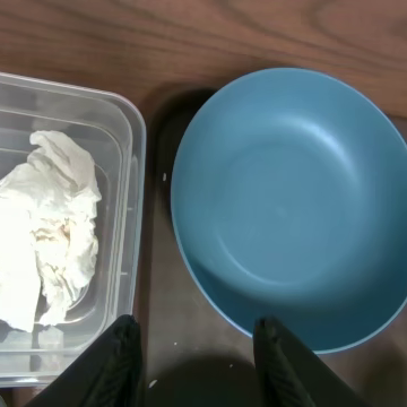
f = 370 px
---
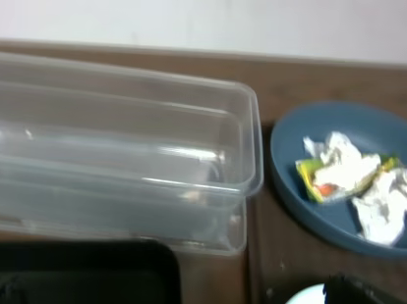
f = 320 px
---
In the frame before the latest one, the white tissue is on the left.
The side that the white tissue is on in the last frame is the right.
